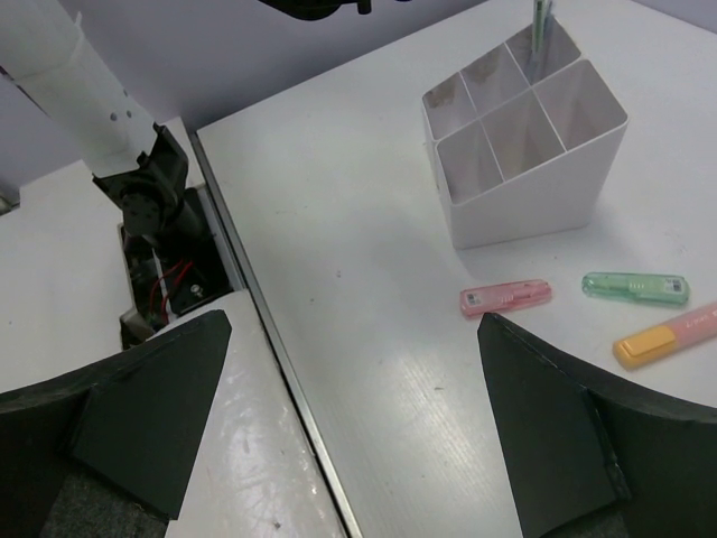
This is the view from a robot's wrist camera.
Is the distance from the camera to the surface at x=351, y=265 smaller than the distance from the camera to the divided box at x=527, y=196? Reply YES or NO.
NO
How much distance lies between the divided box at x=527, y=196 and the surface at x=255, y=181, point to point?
0.361 m
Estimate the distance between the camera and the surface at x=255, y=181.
0.597 m
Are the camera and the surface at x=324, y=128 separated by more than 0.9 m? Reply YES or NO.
NO
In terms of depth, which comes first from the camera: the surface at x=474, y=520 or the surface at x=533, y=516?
the surface at x=533, y=516
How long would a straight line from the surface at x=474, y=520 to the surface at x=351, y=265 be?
0.266 m
